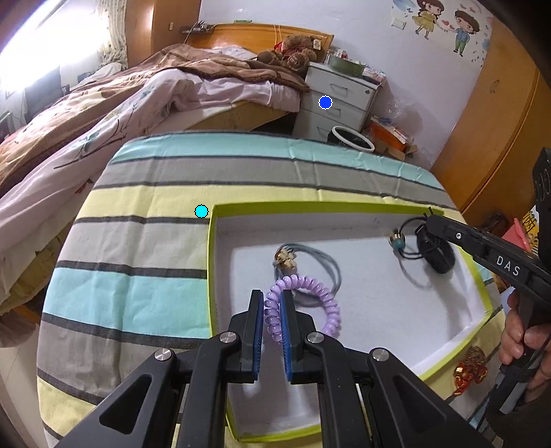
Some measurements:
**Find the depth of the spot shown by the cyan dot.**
~184 mm

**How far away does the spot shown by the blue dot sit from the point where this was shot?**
~988 mm

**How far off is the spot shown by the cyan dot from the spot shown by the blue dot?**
~1162 mm

